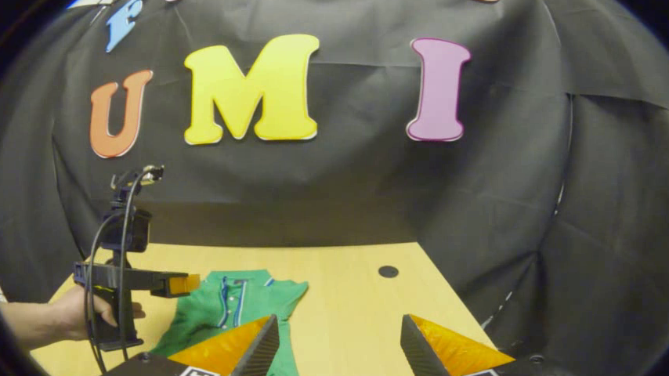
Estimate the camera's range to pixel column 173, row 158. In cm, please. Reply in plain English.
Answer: From the viewpoint of this photo, pixel column 173, row 158 is 57.3 cm away.
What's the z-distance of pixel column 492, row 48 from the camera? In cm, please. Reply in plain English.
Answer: From the lens, pixel column 492, row 48 is about 49.4 cm away.
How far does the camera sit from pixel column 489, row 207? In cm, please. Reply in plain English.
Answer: The photo places pixel column 489, row 207 at a depth of 61.7 cm.
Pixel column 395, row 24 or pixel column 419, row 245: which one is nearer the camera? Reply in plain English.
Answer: In this photo, of pixel column 395, row 24 and pixel column 419, row 245, the one closer to the camera is pixel column 395, row 24.
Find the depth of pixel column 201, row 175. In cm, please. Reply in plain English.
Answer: In camera coordinates, pixel column 201, row 175 has a depth of 59.2 cm.
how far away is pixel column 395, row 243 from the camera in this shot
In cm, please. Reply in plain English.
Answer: The range from the camera to pixel column 395, row 243 is 74.2 cm.
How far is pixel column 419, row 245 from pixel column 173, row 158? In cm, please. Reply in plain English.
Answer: The straight-line distance between pixel column 419, row 245 and pixel column 173, row 158 is 77.6 cm.
